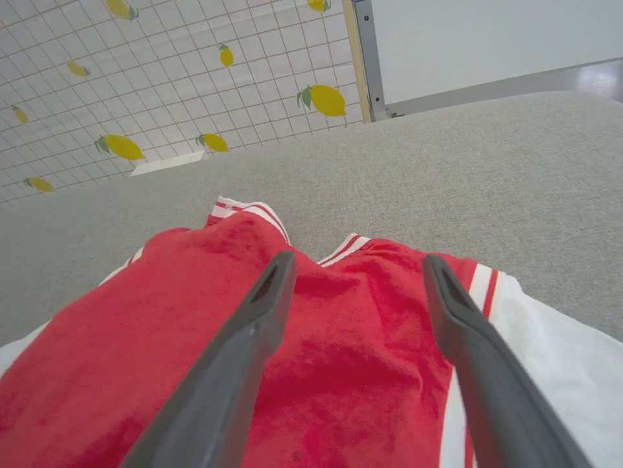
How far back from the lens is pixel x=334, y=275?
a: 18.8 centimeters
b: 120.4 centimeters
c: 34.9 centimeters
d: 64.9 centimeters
a
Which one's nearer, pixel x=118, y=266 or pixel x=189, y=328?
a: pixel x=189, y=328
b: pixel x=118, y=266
a
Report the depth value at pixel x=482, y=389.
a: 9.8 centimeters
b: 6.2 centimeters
b
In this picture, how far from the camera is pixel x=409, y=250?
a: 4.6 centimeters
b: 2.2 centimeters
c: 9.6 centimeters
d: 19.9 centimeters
d
